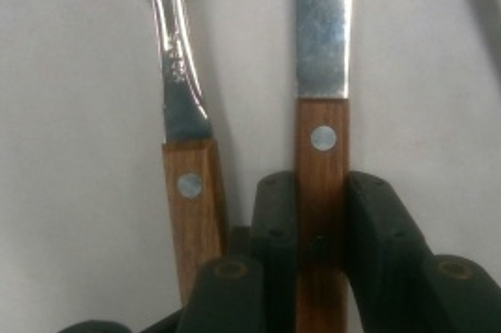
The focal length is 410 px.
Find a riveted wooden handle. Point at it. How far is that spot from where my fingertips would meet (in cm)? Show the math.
Where the fingertips would meet: at (316, 200), depth ≈ 11.2 cm
Riveted wooden handle: at (192, 172), depth ≈ 10.0 cm
Forward = object depth - fingertip depth = 10.0 - 11.2 = -1.2 cm
Right of the fingertips ≈ -3.1 cm
Down from the fingertips ≈ -0.8 cm
Distance = sqrt(forward^2 + right^2 + down^2) = sqrt((-1.2)^2 + (-3.1)^2 + (-0.8)^2) = 3.4 cm
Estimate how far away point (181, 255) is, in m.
0.103
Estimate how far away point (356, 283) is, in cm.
8.1
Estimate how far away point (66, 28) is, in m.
0.104
